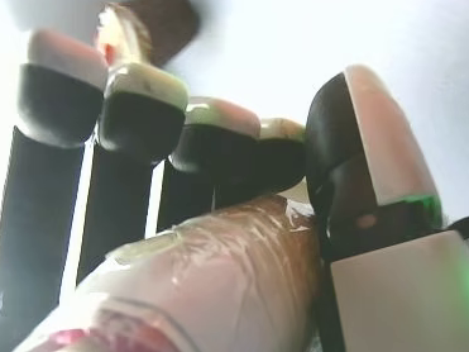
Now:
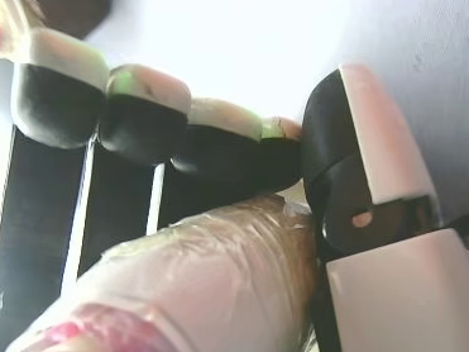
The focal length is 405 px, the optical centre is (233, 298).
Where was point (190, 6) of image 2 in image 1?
[266, 32]
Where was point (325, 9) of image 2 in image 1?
[375, 40]
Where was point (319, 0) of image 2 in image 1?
[371, 34]
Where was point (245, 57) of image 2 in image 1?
[310, 73]
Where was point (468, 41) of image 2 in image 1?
out of view
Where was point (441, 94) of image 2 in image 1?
[465, 107]
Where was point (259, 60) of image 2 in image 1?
[321, 76]
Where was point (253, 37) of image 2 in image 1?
[317, 58]
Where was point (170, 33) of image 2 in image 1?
[247, 52]
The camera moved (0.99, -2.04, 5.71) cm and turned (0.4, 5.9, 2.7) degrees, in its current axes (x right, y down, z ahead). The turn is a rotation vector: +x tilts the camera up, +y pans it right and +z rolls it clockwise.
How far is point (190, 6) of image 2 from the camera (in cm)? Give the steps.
In image 1: (266, 32)
Lens distortion: too large to triangulate
Depth by eye ≈ 21.3 cm
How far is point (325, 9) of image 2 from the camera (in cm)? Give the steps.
In image 1: (375, 40)
Lens distortion: too large to triangulate
Depth by eye ≈ 16.4 cm
